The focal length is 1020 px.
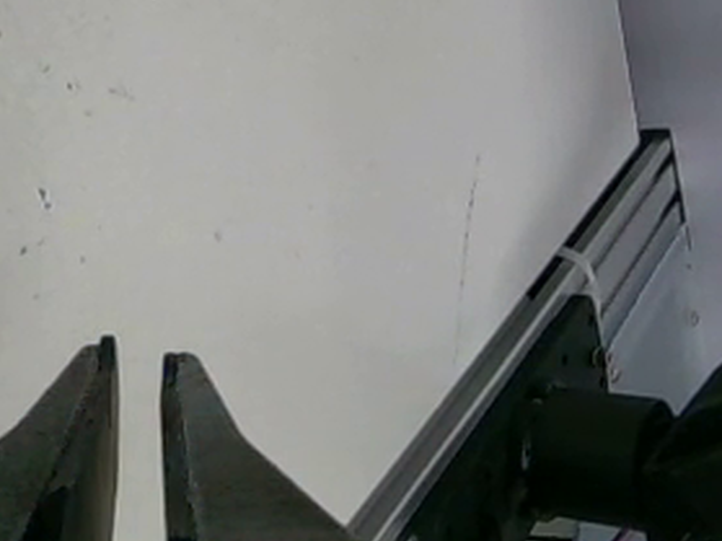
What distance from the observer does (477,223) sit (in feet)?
1.636

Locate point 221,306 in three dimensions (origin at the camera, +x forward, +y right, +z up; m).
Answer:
(0.337, -0.047, -0.012)

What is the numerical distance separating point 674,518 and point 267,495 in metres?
0.406

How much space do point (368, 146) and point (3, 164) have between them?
18.3 centimetres

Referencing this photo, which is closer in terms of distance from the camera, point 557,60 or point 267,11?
point 267,11

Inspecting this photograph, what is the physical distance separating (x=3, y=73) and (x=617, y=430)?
33.3cm

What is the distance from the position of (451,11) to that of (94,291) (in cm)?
24.8

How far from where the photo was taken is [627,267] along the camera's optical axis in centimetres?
66.4

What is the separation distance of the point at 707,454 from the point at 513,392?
3.76 inches

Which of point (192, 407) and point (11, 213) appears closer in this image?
point (192, 407)

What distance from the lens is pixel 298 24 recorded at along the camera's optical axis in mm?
370

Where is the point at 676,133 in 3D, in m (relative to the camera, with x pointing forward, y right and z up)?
(0.720, 0.207, 0.092)

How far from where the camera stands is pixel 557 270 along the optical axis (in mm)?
584

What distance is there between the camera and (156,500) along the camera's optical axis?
314 millimetres

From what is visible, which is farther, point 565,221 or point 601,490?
point 565,221

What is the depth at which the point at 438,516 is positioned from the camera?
45.3cm

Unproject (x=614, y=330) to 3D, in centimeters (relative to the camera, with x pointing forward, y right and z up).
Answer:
(64.8, 14.9, -3.5)

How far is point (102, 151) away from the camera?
0.289 meters

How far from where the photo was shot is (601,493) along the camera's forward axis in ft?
1.588

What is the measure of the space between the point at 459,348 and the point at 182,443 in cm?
38.9

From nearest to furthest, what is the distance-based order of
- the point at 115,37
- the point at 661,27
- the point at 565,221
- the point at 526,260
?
the point at 115,37 → the point at 526,260 → the point at 565,221 → the point at 661,27

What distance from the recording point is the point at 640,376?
69.2 cm

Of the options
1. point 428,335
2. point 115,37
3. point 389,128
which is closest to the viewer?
point 115,37
